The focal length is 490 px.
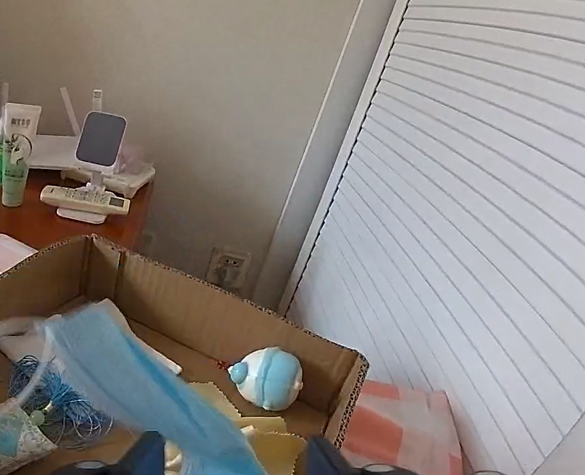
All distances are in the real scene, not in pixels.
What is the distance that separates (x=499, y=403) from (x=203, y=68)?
2.504 feet

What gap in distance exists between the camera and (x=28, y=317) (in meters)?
0.346

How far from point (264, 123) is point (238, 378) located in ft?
2.292

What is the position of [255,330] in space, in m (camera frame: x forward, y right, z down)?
(0.381, -0.028, 0.072)

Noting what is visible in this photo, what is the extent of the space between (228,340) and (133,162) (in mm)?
526

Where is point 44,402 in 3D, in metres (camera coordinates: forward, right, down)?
(0.271, -0.154, 0.099)

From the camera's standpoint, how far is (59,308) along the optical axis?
383mm

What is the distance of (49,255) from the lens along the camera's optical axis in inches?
13.88

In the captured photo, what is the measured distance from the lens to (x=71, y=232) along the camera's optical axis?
0.649m

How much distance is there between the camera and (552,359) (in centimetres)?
36.5

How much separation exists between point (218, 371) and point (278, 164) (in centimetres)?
66.9

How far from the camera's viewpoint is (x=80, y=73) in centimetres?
85.5

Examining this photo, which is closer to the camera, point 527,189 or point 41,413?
point 41,413

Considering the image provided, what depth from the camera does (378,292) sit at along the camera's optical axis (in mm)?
704

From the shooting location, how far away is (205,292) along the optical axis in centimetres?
38.4

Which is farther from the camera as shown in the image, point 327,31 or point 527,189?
point 327,31

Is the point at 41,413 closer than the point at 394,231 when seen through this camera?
Yes
